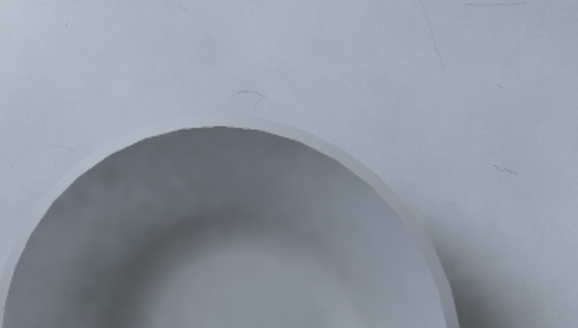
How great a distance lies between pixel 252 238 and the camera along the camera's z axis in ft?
0.709

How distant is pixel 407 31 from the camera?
0.219 meters

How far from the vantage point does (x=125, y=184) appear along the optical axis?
0.670ft

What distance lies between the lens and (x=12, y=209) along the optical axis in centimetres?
23.1
